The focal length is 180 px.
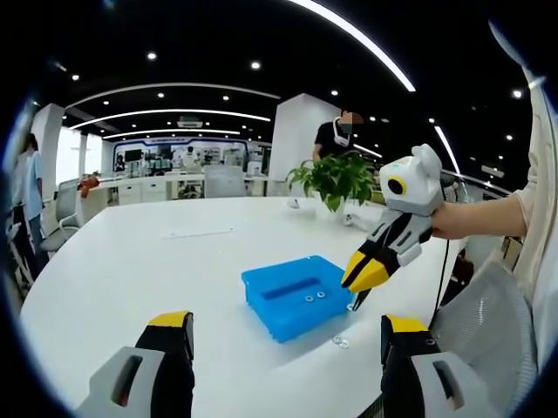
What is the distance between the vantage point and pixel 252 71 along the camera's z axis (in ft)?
7.52

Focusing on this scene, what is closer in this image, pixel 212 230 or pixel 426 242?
pixel 212 230

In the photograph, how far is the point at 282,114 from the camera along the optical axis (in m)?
3.25

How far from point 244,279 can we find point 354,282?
157mm

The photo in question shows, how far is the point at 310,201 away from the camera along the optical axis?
1.27m

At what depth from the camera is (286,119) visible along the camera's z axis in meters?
3.17

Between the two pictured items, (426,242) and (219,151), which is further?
(219,151)

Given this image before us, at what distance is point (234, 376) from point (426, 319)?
1.113 ft

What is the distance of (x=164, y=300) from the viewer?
239 millimetres

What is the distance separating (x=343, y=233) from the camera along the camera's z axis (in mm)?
684

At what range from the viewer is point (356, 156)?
2.391ft

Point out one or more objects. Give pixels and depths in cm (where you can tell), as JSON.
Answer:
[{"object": "thin tweezers", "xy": [355, 302]}, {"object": "potted plant", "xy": [335, 179], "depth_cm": 67.9}]

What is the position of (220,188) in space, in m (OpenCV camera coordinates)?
(-0.683, -0.378, 1.699)

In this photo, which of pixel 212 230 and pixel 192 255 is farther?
pixel 212 230

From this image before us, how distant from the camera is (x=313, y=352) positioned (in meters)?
0.20

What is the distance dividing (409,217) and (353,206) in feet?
3.79

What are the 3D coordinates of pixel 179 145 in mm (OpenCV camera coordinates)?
(-3103, -2284, 4141)

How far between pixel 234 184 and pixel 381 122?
384.6 cm
